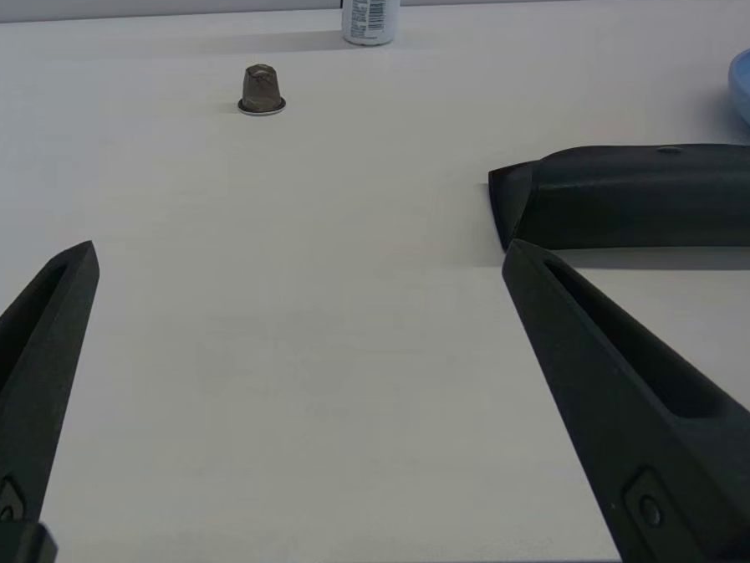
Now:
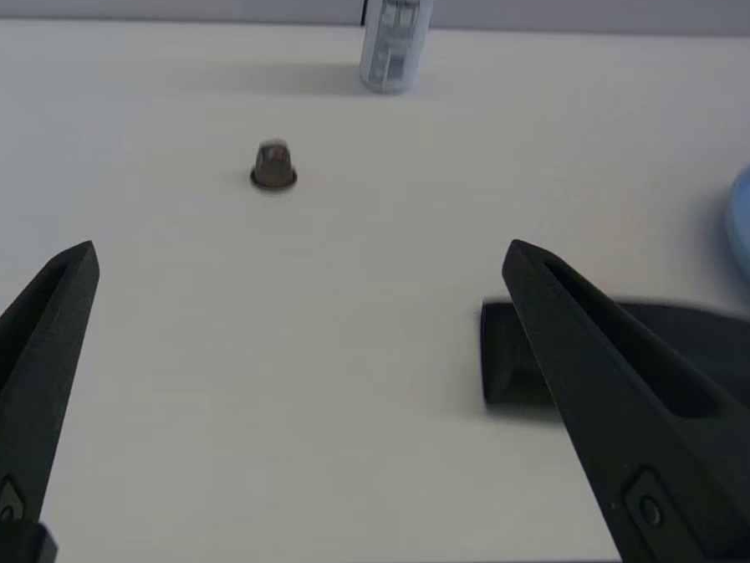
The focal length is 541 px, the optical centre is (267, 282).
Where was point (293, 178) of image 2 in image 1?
[281, 103]
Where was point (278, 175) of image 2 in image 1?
[267, 98]
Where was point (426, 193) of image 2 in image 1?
[417, 107]
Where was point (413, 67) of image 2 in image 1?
[393, 18]
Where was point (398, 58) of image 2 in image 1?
[377, 4]
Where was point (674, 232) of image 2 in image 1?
[679, 119]
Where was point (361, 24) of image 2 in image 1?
[340, 6]
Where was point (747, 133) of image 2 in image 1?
[734, 50]
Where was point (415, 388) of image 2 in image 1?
[425, 246]
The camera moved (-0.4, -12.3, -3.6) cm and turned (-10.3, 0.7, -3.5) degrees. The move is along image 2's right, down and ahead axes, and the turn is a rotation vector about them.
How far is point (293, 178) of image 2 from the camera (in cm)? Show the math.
Match in image 1: (281, 103)
Lens distortion: small
With the camera's turn undone = (281, 103) rotated by (10.3, -0.7, 3.5) degrees = (290, -12)
Parallax in y = -12 − 178 = -190 px
Pixels from centre = -12 − 282 = -294 px
Depth = (focal length × move down − pixels from centre × move ahead) / parallax = (541 × (-12.3) − (-294) × (-3.6)) / (-190) = (-6654.3 − 1058.4) / (-190) = -7712.7 / (-190) = 40.6 cm
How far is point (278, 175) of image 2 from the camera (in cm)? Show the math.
Match in image 1: (267, 98)
Lens distortion: small
With the camera's turn undone = (267, 98) rotated by (10.3, -0.7, 3.5) degrees = (275, -19)
Parallax in y = -19 − 175 = -194 px
Pixels from centre = -19 − 282 = -301 px
Depth = (focal length × move down − pixels from centre × move ahead) / parallax = (541 × (-12.3) − (-301) × (-3.6)) / (-194) = (-6654.3 − 1083.6) / (-194) = -7737.9 / (-194) = 39.9 cm
